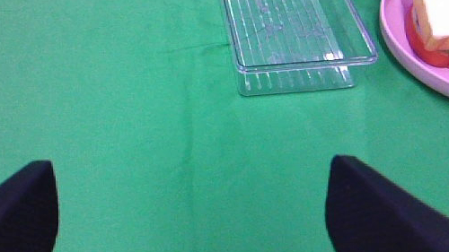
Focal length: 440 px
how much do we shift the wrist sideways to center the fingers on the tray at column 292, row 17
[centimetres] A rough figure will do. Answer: 13 cm to the right, roughly.
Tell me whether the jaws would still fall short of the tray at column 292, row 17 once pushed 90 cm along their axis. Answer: No.
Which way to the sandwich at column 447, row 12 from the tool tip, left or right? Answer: Right, as far as I can tell.
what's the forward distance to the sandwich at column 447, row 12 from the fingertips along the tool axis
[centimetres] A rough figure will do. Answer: The sandwich at column 447, row 12: 33 cm.
